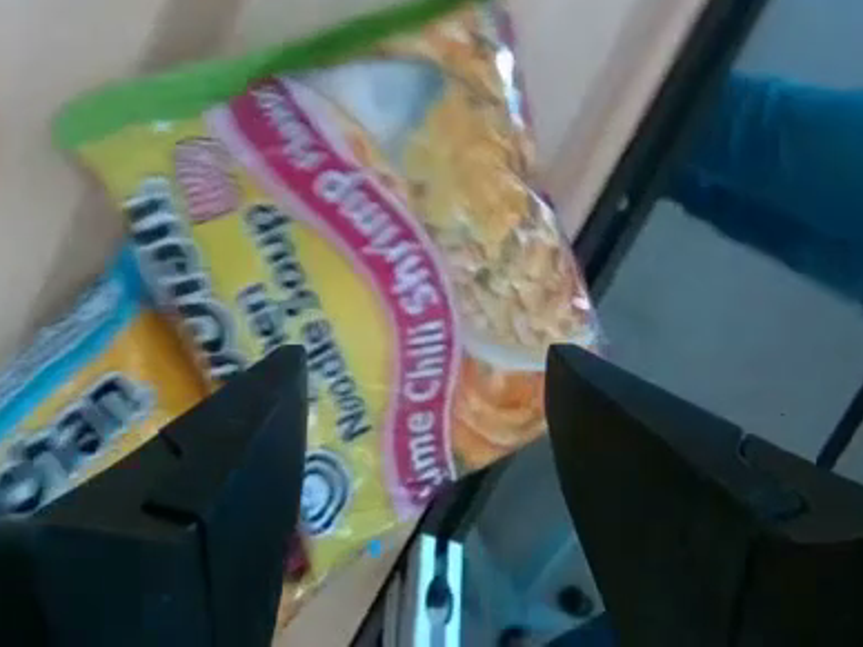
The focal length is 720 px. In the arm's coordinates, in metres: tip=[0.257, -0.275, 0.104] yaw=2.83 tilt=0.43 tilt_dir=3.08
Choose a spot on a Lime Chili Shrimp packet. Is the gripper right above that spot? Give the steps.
Lime Chili Shrimp packet: pixel (388, 270)
Where the gripper would land: (301, 282)
Error right in the image ≈ 0.020 m
Error up in the image ≈ 0.000 m
Image right, in the arm's axes = (cos(yaw), sin(yaw)) = (cos(2.83), sin(2.83)) = (-0.952, 0.307)
Image up, in the arm's axes = (-sin(yaw), cos(yaw)) = (-0.307, -0.952)
Move = error right * image right + error up * image up = 0.020 * (-0.952, 0.307) + 0.000 * (-0.307, -0.952) = (-0.019, 0.006) m
New position = tip + move = (0.257, -0.275) + (-0.019, 0.006) = (0.238, -0.269) m
Distance to move = sqrt((-0.019)^2 + 0.006^2) = 0.01992 m
Lined up (within 0.02 m)? 0.01992 < 0.02, so yes
